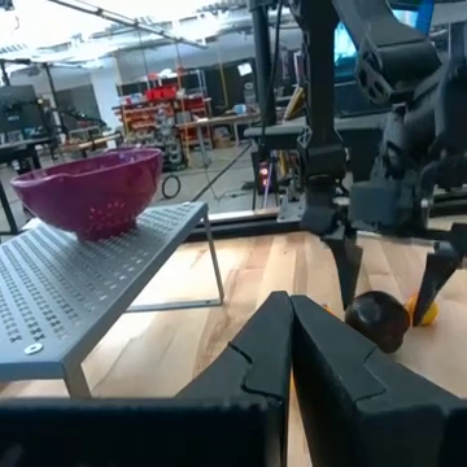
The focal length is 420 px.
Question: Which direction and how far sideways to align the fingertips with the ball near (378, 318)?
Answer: right: 99 millimetres

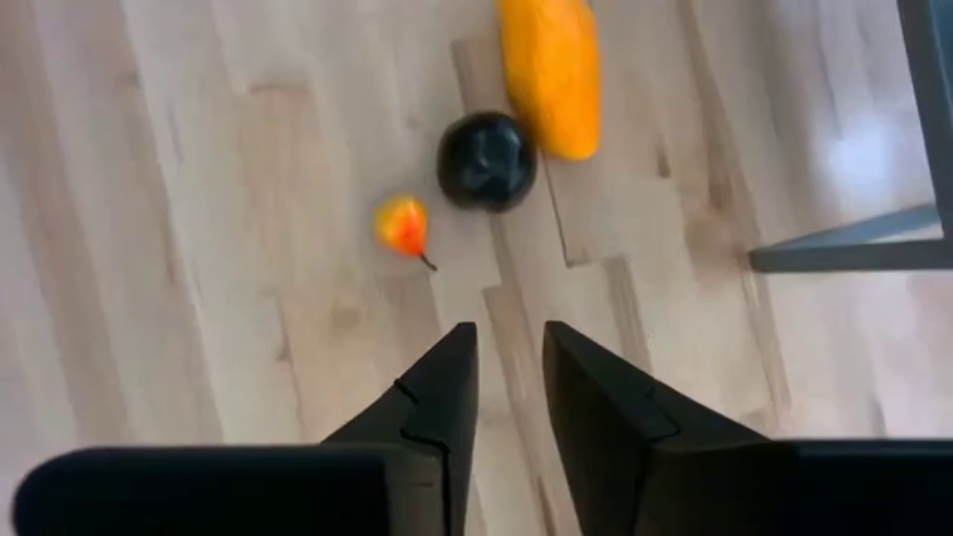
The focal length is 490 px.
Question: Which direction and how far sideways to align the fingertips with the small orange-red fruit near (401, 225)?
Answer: left: 52 millimetres

